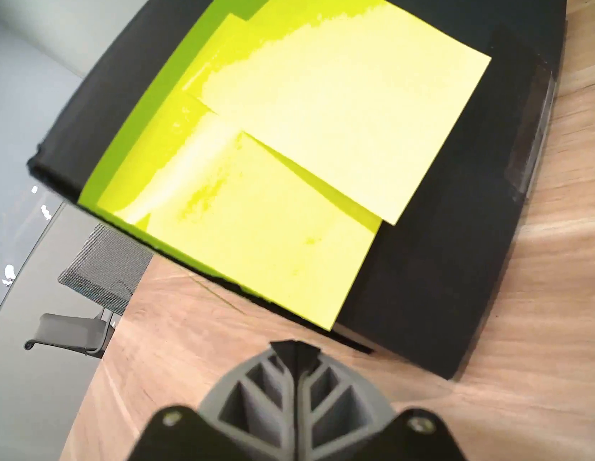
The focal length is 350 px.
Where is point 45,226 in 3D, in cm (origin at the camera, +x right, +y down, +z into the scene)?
(-169.4, -4.7, 217.4)

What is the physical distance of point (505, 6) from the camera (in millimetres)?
152

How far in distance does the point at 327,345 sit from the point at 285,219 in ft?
0.370

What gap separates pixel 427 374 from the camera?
0.134m

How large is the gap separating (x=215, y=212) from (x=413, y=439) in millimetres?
78

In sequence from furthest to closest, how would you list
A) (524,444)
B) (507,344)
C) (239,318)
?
(239,318), (507,344), (524,444)

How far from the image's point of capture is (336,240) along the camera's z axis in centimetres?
10.8

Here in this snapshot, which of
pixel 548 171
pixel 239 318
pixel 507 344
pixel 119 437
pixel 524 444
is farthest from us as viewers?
pixel 119 437

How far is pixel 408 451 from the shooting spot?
6.1cm

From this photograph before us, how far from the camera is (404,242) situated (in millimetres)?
118

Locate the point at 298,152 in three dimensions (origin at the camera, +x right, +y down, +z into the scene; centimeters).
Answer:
(0.0, -2.4, 10.9)

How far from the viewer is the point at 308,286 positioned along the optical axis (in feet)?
0.341

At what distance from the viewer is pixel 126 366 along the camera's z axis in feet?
1.691

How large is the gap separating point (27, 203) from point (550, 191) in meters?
2.765

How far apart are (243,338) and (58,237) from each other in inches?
98.57

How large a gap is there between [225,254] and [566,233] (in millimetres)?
123

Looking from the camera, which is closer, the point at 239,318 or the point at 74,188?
the point at 74,188

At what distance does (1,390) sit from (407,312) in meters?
2.801

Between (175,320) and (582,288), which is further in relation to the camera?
(175,320)

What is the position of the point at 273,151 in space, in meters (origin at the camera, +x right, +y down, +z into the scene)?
(-0.007, -0.025, 0.109)

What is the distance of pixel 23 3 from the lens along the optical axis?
1860 millimetres

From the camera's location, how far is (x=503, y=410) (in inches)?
4.09

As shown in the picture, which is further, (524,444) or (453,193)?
(453,193)
